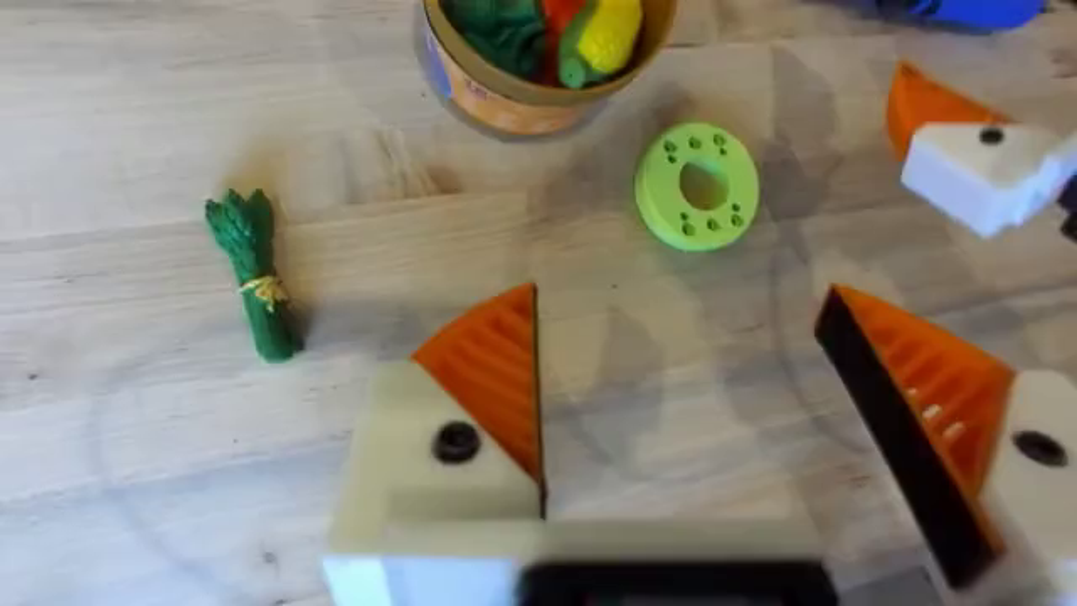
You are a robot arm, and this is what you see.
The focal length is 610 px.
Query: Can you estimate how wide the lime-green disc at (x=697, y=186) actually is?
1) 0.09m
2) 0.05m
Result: 1)
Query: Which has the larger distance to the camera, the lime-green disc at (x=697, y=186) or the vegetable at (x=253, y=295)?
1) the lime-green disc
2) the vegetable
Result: 1)
